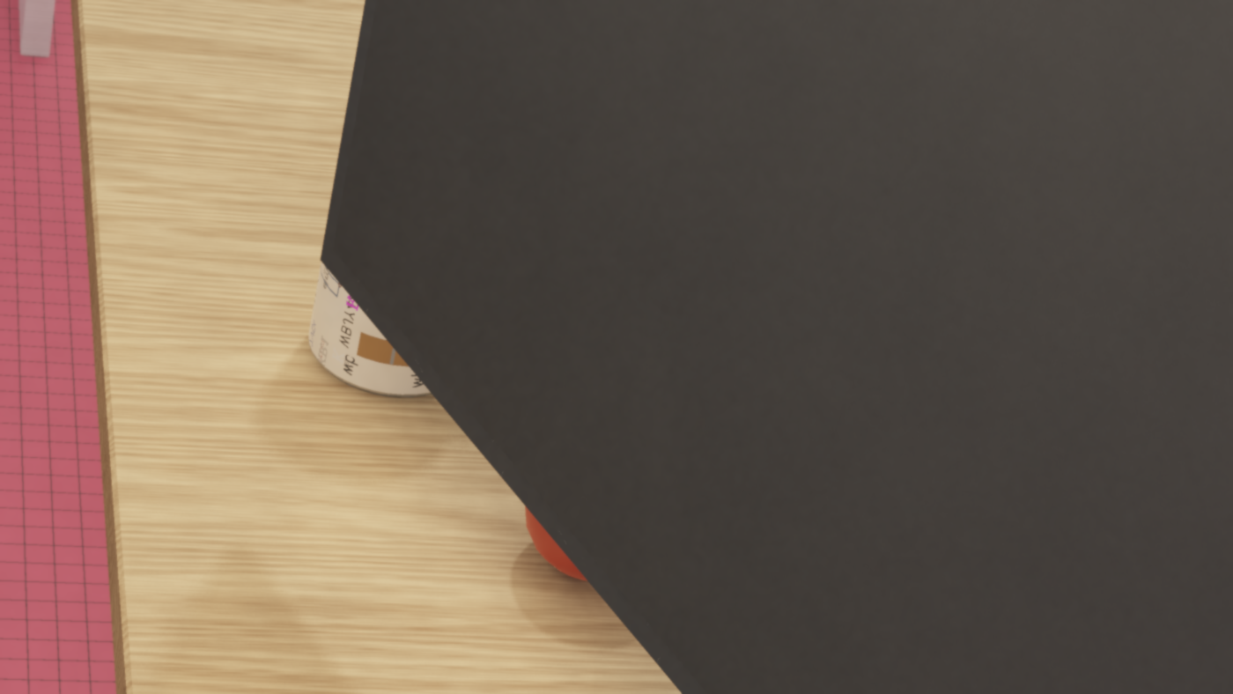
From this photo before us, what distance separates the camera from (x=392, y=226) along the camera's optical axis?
105.8 centimetres

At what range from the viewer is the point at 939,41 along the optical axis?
77.2 centimetres

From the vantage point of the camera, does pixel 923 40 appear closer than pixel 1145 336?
No

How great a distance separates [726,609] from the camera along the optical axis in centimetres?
90.6

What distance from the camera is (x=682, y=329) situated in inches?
35.49

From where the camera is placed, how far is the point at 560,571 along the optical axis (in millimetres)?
1134

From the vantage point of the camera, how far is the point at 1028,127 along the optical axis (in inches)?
29.39

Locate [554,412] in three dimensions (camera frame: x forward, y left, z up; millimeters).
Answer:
(978, 22, -23)

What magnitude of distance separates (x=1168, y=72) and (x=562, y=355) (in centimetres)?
32.1

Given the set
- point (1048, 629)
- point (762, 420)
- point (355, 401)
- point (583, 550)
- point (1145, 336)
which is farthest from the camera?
point (355, 401)

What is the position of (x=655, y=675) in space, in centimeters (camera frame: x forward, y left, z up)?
(110.1, -1.6, -13.3)

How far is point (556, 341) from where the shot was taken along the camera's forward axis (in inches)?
38.17

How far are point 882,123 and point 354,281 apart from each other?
0.35m

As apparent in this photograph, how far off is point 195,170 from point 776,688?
56.2cm

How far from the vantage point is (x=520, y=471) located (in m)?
1.00

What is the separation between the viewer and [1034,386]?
761 mm

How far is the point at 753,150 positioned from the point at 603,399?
133 mm

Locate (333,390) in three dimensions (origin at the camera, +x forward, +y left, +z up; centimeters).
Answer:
(121.7, 12.6, -1.9)

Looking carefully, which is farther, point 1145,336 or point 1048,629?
point 1048,629

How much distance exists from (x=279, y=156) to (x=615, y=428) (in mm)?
476

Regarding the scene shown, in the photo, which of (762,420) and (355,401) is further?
(355,401)

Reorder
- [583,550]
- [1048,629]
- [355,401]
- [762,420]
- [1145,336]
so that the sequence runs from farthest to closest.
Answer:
[355,401], [583,550], [762,420], [1048,629], [1145,336]
